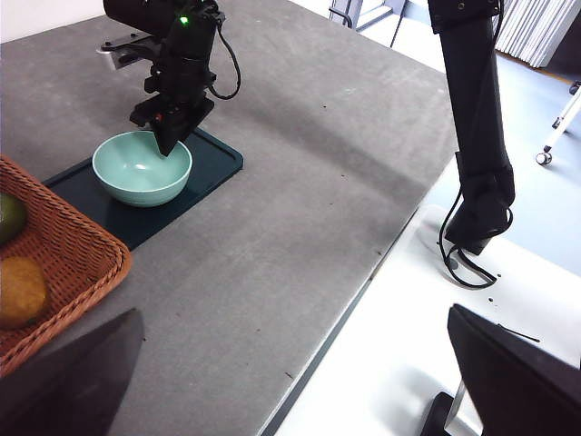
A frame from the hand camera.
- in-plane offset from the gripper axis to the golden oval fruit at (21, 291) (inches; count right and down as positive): -10.4, 5.2
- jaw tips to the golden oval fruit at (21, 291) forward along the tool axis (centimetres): 24.1
